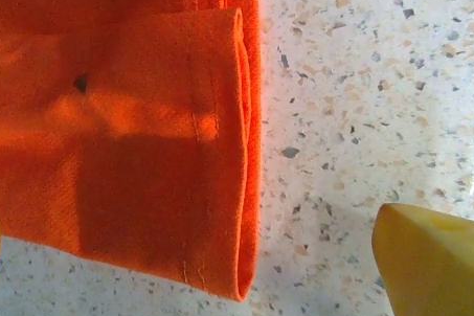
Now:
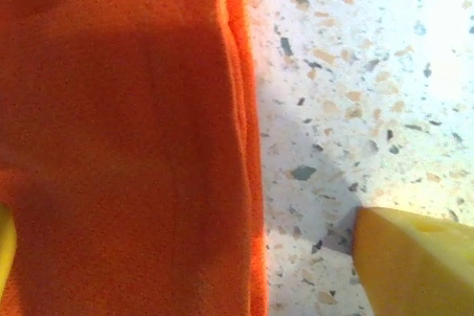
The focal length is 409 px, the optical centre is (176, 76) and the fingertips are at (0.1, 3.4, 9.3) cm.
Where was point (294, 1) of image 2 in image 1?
[292, 30]
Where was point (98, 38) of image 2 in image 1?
[158, 43]
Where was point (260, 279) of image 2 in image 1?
[252, 230]
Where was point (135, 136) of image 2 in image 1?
[174, 112]
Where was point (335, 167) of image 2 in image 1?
[313, 150]
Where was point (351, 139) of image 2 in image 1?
[325, 131]
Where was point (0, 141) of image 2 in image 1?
[86, 108]
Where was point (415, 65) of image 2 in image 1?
[372, 81]
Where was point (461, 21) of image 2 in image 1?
[404, 54]
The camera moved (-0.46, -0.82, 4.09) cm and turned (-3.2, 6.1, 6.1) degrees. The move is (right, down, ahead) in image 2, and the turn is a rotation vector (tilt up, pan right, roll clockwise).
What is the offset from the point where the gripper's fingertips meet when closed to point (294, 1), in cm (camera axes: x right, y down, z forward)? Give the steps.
Same point in image 1: (292, 30)
Lens distortion: small
With the camera's turn undone = (292, 30) rotated by (3.2, -6.1, -6.1) degrees = (240, -2)
Shift in x = 240 - 294 = -54 px
Pixels from centre = 240 - 176 = 64 px
Depth = (focal length * move right - pixels from centre * move ahead) / shift = (409 * (-0.46) - 64 * 4.09) / (-54) = (-188.14 - 261.76) / (-54) = -449.9 / (-54) = 8.3 cm
Right of the camera = (x - centre x) * depth / focal length = (294 - 176) * 8.3 / 409 = 2.4 cm
Down from the camera = (y - centre y) * depth / focal length = (1 - 76) * 8.3 / 409 = -1.5 cm
Offset = (right, down, depth) - fingertips = (2.4, -1.5, 8.3) - (0.1, 3.4, 9.3) = (2.3, -4.9, -1.0) cm
Is that point where the fingertips would close? no
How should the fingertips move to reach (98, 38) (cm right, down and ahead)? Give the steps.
Same point in image 1: (158, 43)
Lens distortion: small
With the camera's turn undone = (158, 43) rotated by (3.2, -6.1, -6.1) degrees = (109, 24)
Shift in y = 24 - 38 = -14 px
Pixels from centre = 24 - 76 = -52 px
Depth = (focal length * move down - pixels from centre * move ahead) / shift = (409 * (-0.82) - (-52) * 4.09) / (-14) = (-335.38 - (-212.68)) / (-14) = -122.7 / (-14) = 8.8 cm
Right of the camera = (x - centre x) * depth / focal length = (98 - 176) * 8.8 / 409 = -1.7 cm
Down from the camera = (y - centre y) * depth / focal length = (38 - 76) * 8.8 / 409 = -0.8 cm
Offset = (right, down, depth) - fingertips = (-1.7, -0.8, 8.8) - (0.1, 3.4, 9.3) = (-1.8, -4.2, -0.5) cm
Is that point where the fingertips would close? no
